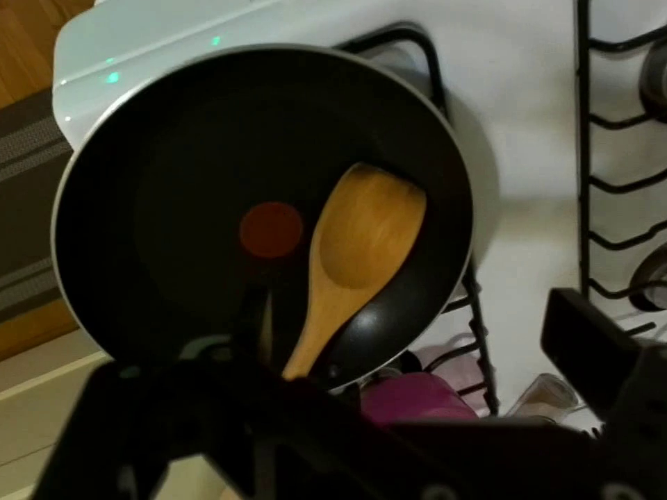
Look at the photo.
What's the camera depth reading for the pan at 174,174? 32.1 centimetres
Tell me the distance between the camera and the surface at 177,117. 29.6 centimetres
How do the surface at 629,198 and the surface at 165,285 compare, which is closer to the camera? The surface at 165,285
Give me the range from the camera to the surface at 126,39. 32.6 centimetres
